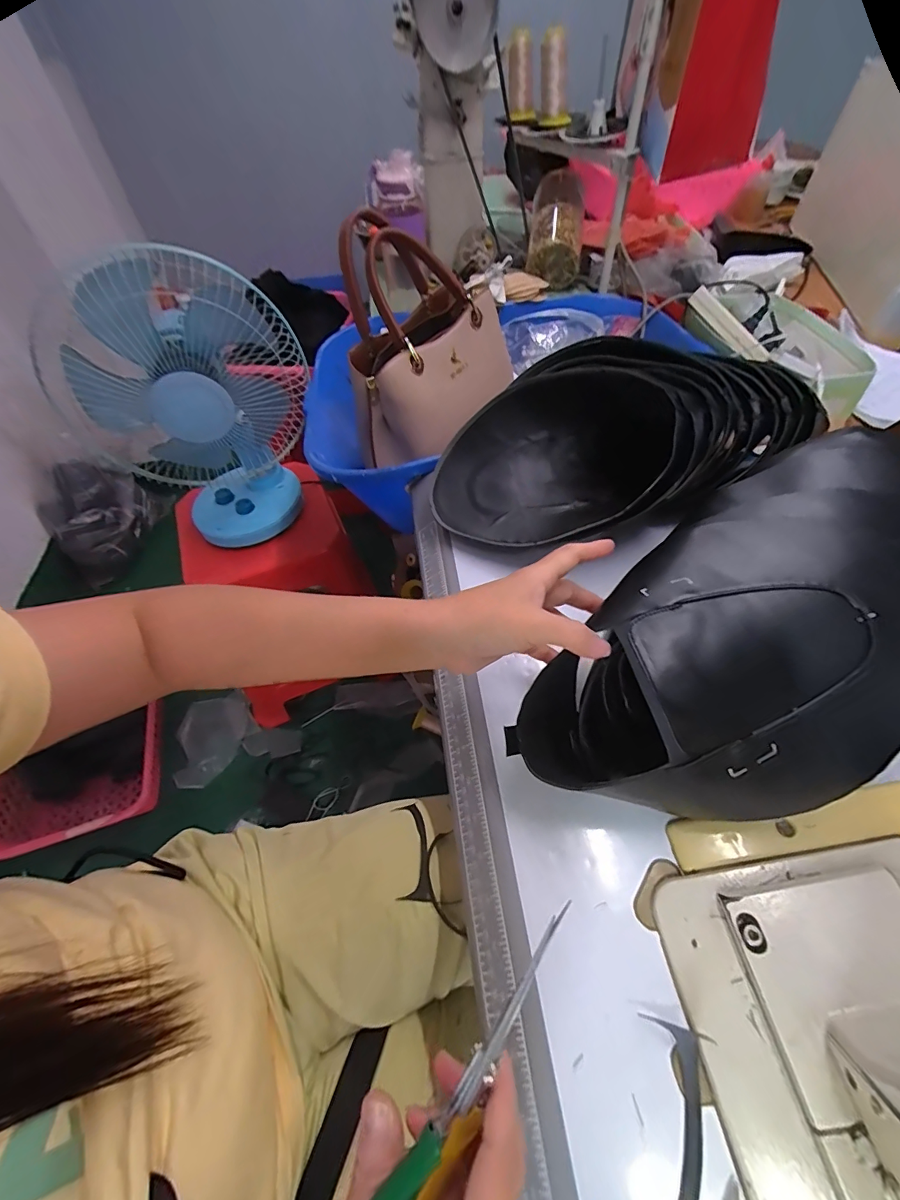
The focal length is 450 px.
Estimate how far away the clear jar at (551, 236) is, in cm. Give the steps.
Opposite edges: (567, 167), (553, 291)
True size ≈ 23.9 cm
Apparent size = √((567 - 553)² + (291 - 167)²) = 125 px
Distance = focal length · true size / apparent size = 450 · 23.9 / 125 = 86.0 cm
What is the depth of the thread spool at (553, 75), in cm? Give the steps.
Opposite edges: (554, 25), (553, 126)
True size ≈ 17.5 cm
Apparent size = √((554 - 553)² + (126 - 25)²) = 101 px
Distance = focal length · true size / apparent size = 450 · 17.5 / 101 = 78.0 cm
